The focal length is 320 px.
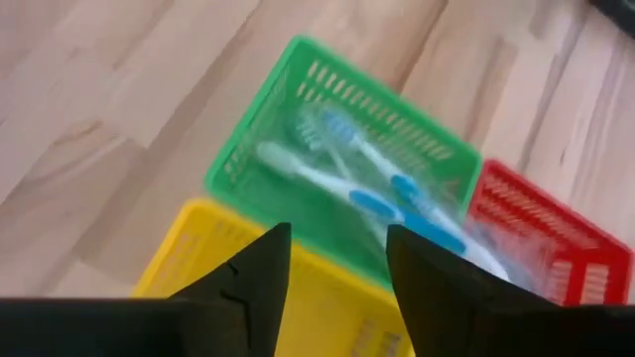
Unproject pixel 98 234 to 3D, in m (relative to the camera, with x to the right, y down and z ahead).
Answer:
(-0.134, 0.033, 0.199)

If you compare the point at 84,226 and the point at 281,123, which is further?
the point at 281,123

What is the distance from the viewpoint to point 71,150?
0.662ft

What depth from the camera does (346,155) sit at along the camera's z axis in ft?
0.711

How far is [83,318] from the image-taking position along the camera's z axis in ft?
0.111

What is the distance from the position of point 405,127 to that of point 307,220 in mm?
96

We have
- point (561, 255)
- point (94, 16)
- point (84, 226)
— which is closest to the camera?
point (84, 226)

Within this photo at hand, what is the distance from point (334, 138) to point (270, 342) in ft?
0.516

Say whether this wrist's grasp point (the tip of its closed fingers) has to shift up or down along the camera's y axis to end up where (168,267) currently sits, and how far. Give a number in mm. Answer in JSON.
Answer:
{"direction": "down", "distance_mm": 27}

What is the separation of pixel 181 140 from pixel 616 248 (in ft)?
1.113

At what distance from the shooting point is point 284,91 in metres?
0.225

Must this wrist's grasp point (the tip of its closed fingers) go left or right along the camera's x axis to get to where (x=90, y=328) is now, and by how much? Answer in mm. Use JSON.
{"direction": "left", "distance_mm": 34}

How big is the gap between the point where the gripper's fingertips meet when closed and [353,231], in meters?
0.135

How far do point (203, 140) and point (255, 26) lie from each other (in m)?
0.101

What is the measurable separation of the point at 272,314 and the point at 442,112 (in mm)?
263

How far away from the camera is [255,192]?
8.97 inches

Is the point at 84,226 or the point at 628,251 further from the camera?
the point at 628,251

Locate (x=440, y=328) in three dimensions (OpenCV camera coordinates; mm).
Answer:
(28, 33, 71)

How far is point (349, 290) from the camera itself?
0.725 feet

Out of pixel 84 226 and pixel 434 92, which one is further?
pixel 434 92

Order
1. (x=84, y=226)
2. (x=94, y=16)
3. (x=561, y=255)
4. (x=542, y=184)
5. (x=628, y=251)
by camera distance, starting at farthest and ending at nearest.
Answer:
(x=542, y=184) > (x=561, y=255) > (x=628, y=251) > (x=94, y=16) > (x=84, y=226)

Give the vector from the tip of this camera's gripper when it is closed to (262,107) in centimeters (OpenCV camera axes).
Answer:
(-4.1, -6.3, 8.1)

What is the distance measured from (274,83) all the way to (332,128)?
48 millimetres

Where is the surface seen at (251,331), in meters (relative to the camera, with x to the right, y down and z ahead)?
(-0.012, 0.029, 0.062)

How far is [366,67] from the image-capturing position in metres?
0.274

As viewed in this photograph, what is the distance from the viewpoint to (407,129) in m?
0.226

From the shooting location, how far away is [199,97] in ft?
0.754
